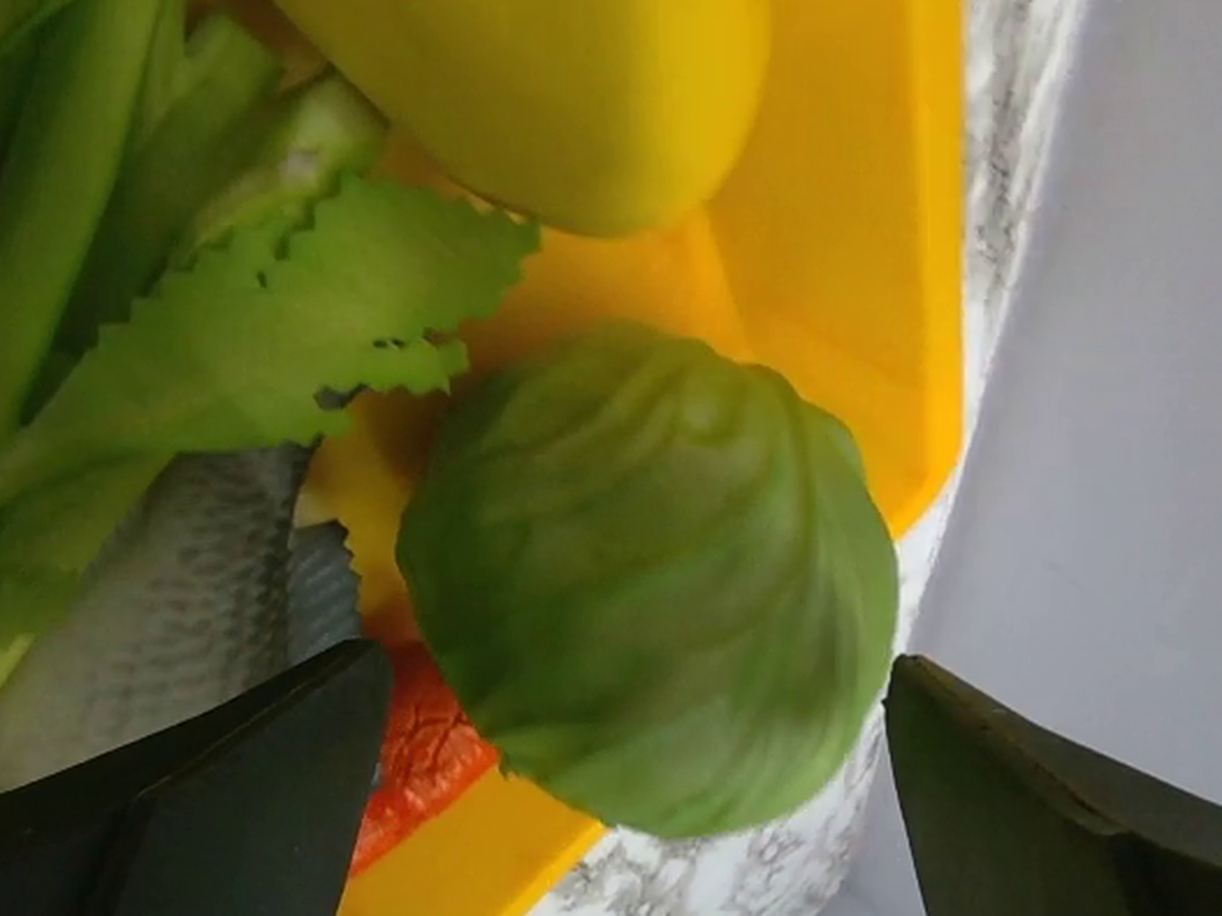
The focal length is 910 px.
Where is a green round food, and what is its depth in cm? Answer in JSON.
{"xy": [645, 553], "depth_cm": 13.6}
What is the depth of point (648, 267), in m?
0.19
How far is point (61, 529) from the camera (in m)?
0.12
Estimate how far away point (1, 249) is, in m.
0.10
